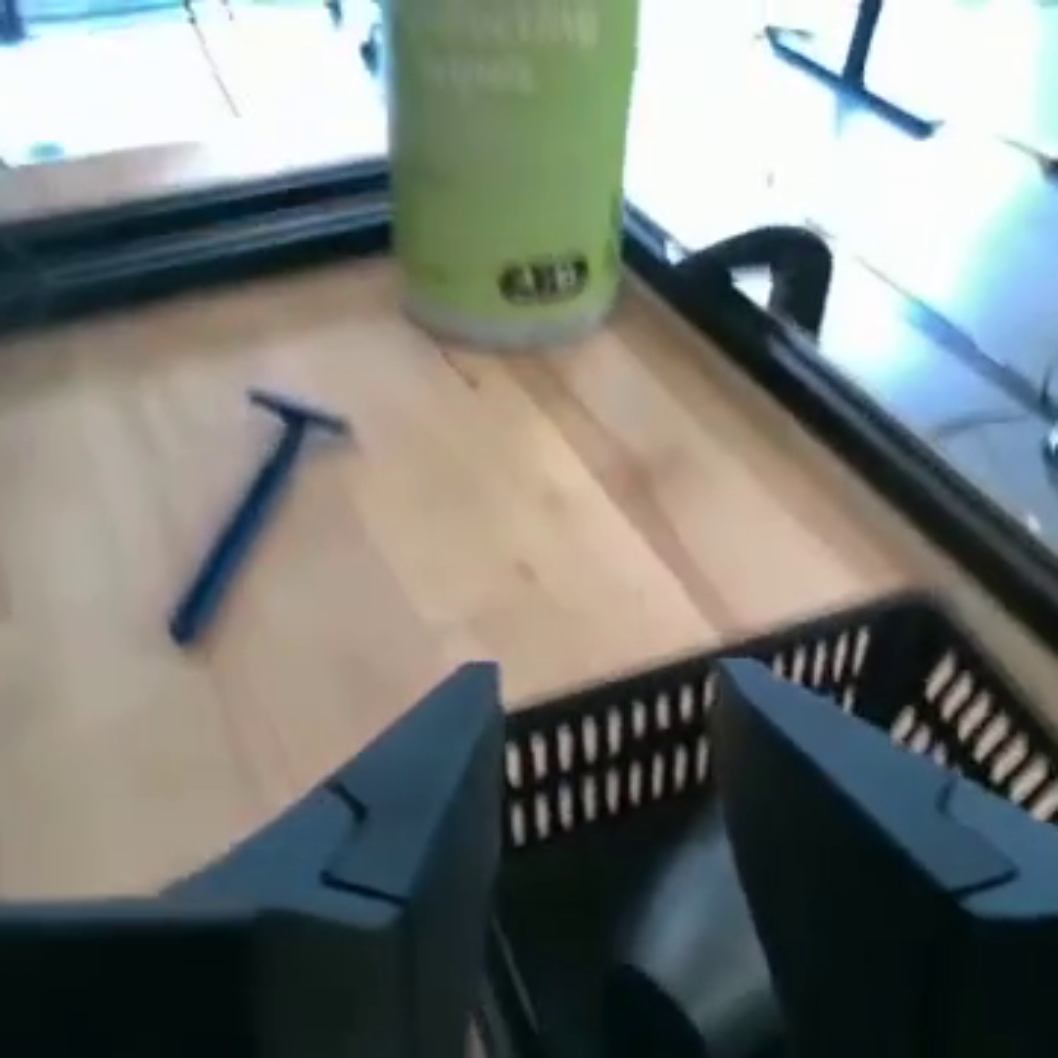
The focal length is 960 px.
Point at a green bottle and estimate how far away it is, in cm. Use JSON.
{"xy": [506, 69], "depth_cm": 33.9}
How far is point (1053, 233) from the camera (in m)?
2.339
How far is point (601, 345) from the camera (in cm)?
43.0
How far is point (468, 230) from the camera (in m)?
0.387
